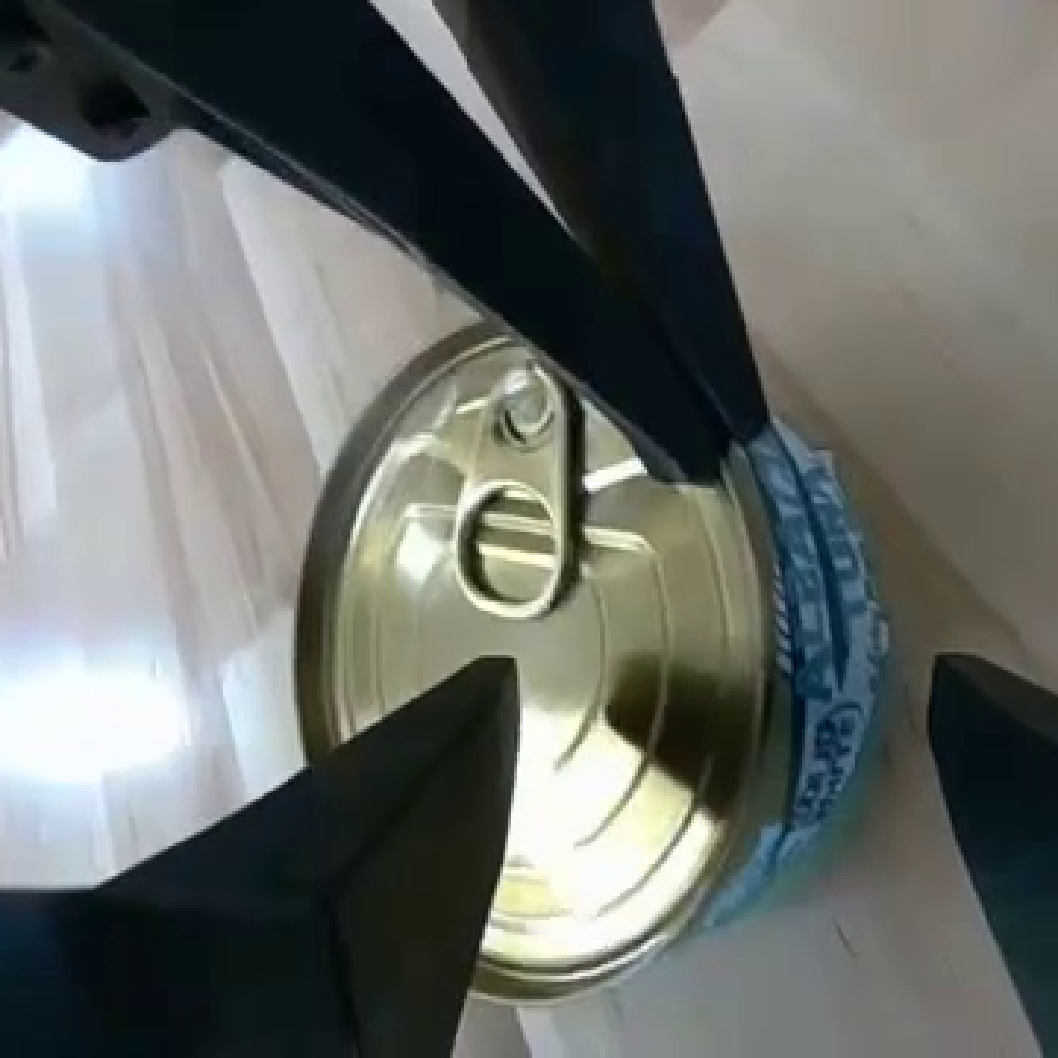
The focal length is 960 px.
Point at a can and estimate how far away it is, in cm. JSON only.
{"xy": [674, 601], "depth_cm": 11.0}
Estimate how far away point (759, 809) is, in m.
0.10
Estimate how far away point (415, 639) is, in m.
0.14
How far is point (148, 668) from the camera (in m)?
0.22
